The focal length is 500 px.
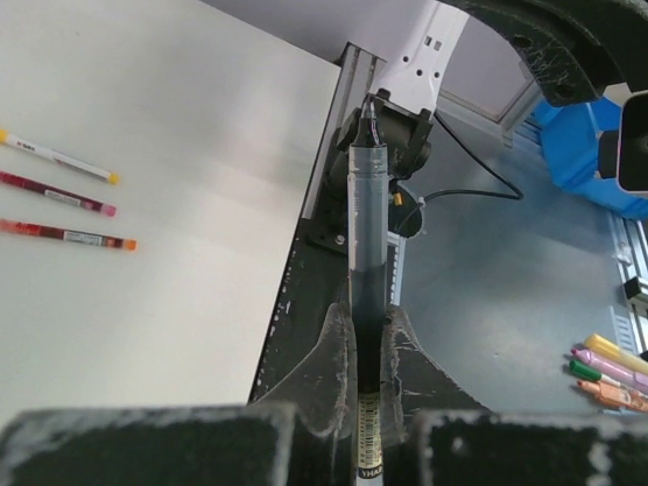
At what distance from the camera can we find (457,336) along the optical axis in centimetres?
55.6

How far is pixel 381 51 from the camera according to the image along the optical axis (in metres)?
0.81

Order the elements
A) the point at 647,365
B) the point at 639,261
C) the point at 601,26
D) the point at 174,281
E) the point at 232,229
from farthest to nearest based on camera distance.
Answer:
the point at 639,261, the point at 647,365, the point at 232,229, the point at 174,281, the point at 601,26

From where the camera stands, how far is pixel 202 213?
0.54m

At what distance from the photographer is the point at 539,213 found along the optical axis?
2.438 feet

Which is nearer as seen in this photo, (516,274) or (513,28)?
(513,28)

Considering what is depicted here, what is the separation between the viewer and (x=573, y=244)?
2.413 feet

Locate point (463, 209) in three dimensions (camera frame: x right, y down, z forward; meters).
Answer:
(0.195, -0.047, 0.685)

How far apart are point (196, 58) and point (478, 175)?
425 millimetres

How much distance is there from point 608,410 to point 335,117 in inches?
20.34

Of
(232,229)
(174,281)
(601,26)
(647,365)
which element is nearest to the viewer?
(601,26)

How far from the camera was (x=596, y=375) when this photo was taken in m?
0.58

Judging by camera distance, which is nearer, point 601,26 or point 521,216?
point 601,26

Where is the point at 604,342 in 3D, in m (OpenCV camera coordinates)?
(0.361, 0.128, 0.606)

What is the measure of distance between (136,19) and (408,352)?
2.270 ft

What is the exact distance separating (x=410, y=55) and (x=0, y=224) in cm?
39.7

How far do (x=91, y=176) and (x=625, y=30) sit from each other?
487mm

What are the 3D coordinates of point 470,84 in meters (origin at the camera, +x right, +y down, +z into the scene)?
(0.242, -0.261, 0.808)

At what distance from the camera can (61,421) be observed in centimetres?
3.6

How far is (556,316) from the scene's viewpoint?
631 millimetres

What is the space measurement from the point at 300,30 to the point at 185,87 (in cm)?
26.4

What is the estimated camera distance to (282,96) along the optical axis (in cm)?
68.6

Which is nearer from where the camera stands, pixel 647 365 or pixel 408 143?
pixel 408 143
